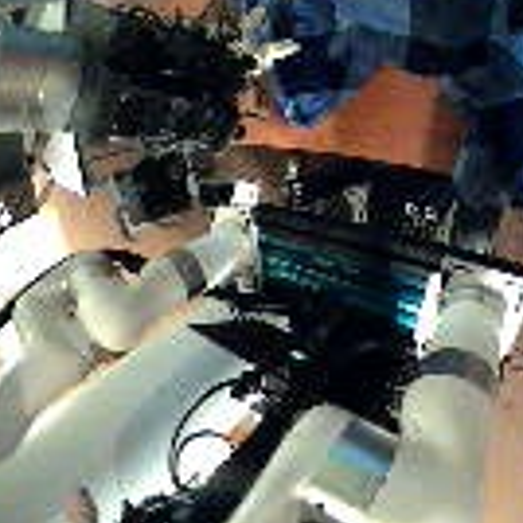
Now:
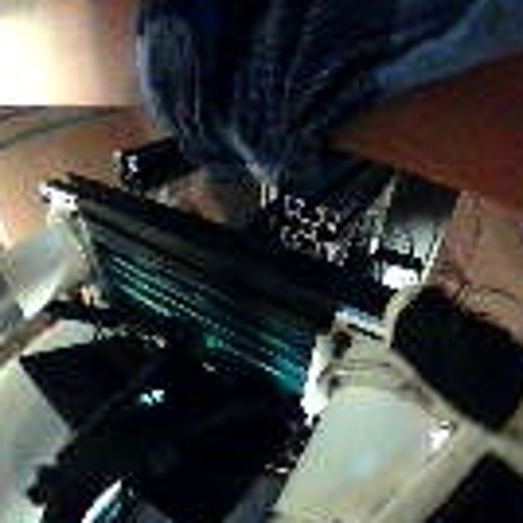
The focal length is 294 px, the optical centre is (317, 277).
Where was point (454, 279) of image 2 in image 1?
hidden
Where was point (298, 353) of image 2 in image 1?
[412, 295]
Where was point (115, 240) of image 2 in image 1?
[282, 236]
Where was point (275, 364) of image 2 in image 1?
[394, 307]
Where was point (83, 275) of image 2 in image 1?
[244, 267]
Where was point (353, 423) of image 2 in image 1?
[455, 314]
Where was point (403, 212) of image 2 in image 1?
[461, 224]
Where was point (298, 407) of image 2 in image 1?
[409, 340]
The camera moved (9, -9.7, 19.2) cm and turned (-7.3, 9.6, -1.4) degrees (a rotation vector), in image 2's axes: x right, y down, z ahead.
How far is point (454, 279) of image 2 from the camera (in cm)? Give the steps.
Same point in image 1: hidden, so can't triangulate
Estimated depth ≈ 88.0 cm
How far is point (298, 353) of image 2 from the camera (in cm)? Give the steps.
Same point in image 1: (412, 295)
Lens distortion: small
Without the rotation = (412, 295) rotated by (7.3, -9.6, 1.4) degrees = (360, 259)
Shift in y = 259 - 353 = -94 px
Pixels from centre = 259 - 277 = -18 px
Depth = (focal length * move down - pixels from centre * move ahead) / shift = (294 * (-9.7) - (-18) * 19.2) / (-94) = (-2851.8 - (-345.6)) / (-94) = -2506.2 / (-94) = 26.7 cm
